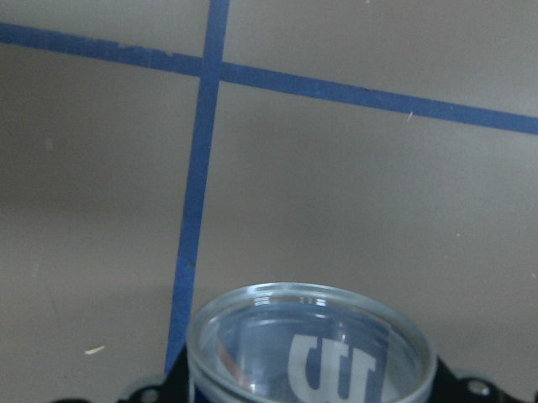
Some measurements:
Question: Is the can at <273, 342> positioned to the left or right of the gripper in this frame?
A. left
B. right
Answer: A.

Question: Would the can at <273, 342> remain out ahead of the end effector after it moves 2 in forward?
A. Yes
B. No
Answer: B.

